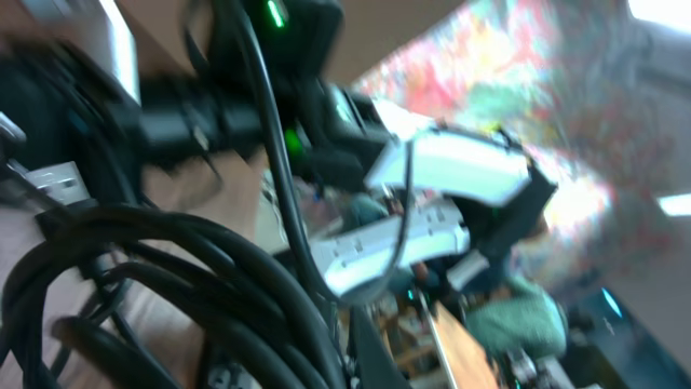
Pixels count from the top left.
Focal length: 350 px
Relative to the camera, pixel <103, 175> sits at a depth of 17 cm.
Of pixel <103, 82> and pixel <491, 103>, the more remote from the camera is pixel <491, 103>.
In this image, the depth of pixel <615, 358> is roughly 323 cm.
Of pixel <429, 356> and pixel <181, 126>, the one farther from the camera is pixel <429, 356>.
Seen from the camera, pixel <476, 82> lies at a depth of 234 cm.
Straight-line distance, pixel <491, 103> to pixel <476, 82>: 19 cm.
